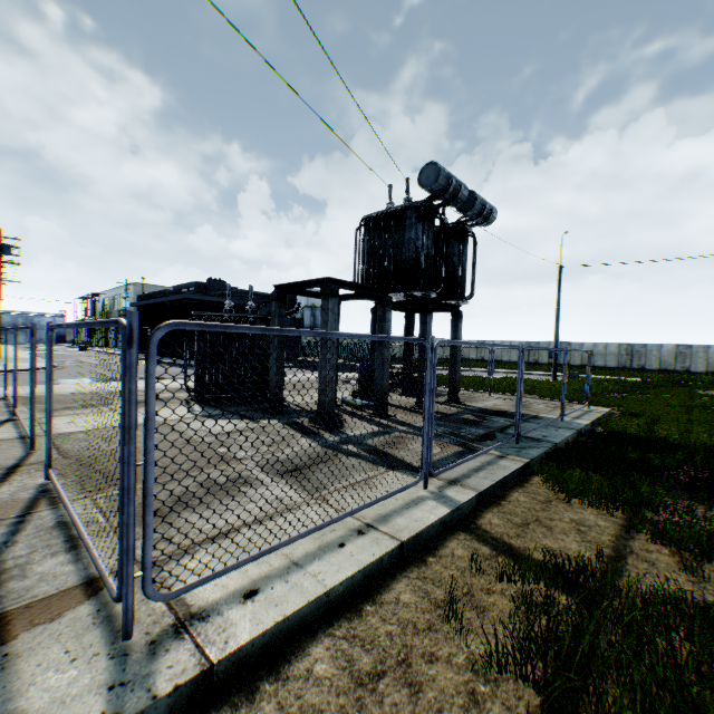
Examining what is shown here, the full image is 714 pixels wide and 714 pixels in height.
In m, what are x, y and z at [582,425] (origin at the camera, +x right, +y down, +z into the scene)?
(6.44, 1.96, 10.18)

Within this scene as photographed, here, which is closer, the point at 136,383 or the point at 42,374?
the point at 136,383

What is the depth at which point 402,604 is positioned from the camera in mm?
3098

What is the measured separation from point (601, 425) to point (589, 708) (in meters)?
10.2

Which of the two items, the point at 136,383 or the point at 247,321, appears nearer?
the point at 136,383

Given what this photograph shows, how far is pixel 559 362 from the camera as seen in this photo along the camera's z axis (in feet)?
149

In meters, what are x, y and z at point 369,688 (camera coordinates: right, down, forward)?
(0.08, 2.16, 2.32)

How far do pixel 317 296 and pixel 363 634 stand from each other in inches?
372

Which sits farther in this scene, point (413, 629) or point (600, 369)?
point (600, 369)

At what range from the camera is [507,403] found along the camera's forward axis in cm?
1395

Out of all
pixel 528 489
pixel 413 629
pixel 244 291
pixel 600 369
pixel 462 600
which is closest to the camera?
pixel 413 629

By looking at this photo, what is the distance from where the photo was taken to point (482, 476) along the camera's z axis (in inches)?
227

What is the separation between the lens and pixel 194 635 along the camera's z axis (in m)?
2.48

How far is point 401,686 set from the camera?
235 centimetres

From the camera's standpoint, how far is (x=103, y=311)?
61812 millimetres

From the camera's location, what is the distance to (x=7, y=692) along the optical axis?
2037 millimetres

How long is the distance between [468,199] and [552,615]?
12349mm

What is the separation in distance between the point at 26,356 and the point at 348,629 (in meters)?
39.7

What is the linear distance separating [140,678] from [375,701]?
1442mm

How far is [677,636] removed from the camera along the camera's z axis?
2584 millimetres

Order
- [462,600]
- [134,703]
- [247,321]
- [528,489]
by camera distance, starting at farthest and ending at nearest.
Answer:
[247,321], [528,489], [462,600], [134,703]

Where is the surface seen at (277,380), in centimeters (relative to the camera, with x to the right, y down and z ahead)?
(-226, 68, 1011)

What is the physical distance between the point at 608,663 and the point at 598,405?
14.3 m
